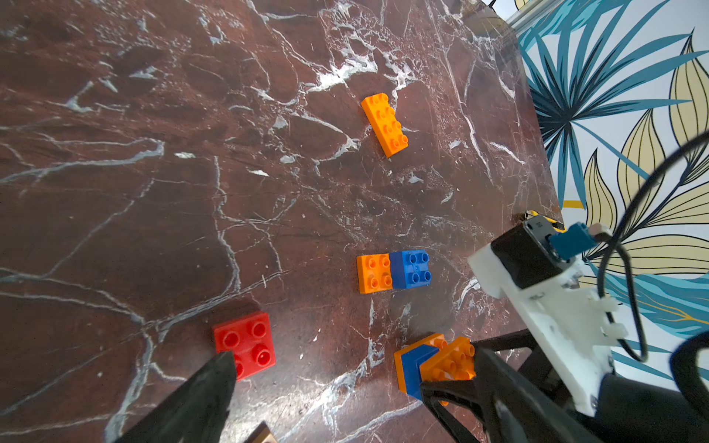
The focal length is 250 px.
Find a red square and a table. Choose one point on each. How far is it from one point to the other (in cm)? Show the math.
Red square: at (246, 341), depth: about 15.4 cm
Table: at (115, 172), depth: about 15.1 cm
Gap in the image plane: about 12.6 cm
Depth gap = 15.4 - 15.1 = 0.3 cm
Total distance = sqrt(gap in the image plane^2 + depth gap^2) = sqrt(12.6^2 + 0.3^2) = 12.6 cm
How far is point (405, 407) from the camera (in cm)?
23.1
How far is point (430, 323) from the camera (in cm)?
26.9
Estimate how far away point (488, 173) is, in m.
0.405
